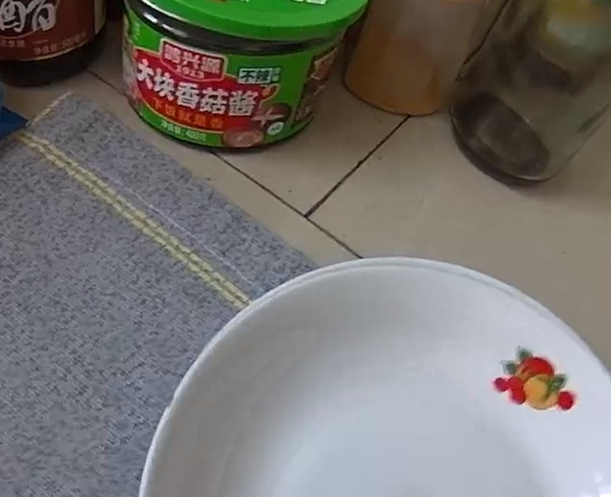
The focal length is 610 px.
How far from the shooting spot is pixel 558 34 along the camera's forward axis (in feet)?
0.77

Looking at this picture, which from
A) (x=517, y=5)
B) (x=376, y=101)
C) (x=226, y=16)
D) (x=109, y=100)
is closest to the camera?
(x=226, y=16)

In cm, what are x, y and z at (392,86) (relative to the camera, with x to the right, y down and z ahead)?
(4.3, -8.3, 30.1)

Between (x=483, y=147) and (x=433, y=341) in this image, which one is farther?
(x=483, y=147)

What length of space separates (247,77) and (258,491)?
157mm

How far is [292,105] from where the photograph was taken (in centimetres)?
26.0

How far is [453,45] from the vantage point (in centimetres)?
28.0

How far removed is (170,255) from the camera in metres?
0.23

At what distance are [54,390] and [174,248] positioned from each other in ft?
0.24

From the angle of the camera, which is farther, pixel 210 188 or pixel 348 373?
pixel 210 188

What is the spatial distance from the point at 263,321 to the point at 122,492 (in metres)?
0.08

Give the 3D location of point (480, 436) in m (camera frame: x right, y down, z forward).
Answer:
(0.050, 0.052, 0.164)

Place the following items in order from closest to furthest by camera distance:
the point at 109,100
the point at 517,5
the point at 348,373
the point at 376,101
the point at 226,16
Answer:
the point at 348,373
the point at 226,16
the point at 517,5
the point at 109,100
the point at 376,101

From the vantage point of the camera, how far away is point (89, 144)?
25.8cm

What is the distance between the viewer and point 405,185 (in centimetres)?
28.7

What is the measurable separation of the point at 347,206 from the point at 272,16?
0.09 meters

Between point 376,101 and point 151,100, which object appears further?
point 376,101

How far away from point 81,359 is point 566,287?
0.719 ft

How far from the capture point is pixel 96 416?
195 mm

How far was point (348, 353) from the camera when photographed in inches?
6.47

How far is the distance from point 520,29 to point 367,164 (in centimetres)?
9.6

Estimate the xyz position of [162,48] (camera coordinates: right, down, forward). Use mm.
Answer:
(-55, -80, 229)

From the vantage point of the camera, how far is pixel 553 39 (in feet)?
0.78
